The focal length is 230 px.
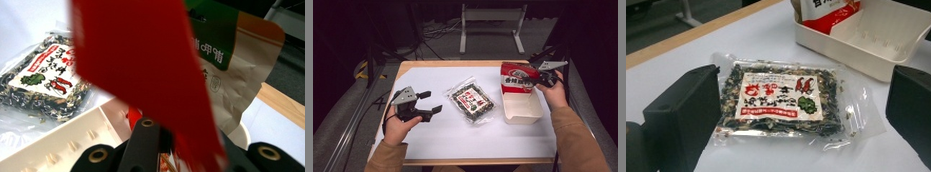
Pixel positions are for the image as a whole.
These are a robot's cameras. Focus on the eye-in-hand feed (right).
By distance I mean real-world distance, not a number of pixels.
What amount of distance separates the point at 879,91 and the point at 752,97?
0.705ft

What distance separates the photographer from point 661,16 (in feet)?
6.472

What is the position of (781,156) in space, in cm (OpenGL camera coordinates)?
(0.4, -8.8, -28.4)

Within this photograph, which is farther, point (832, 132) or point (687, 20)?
point (687, 20)

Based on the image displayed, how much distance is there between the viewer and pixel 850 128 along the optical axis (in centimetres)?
30.0

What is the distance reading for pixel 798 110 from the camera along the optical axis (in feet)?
1.045

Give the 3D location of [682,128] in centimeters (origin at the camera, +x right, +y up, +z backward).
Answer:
(-3.0, -1.3, -7.3)

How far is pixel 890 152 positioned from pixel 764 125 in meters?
0.169

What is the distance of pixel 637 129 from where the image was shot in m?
0.069

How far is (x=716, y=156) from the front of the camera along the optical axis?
11.06 inches

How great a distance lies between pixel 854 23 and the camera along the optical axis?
0.480 m

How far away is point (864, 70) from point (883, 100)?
0.067 m

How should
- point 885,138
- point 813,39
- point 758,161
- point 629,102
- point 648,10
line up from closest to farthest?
1. point 758,161
2. point 885,138
3. point 629,102
4. point 813,39
5. point 648,10

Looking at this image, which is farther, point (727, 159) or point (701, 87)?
point (727, 159)

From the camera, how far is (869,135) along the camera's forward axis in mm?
296

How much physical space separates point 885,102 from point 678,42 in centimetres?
41.5

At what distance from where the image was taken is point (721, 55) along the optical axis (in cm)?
42.2
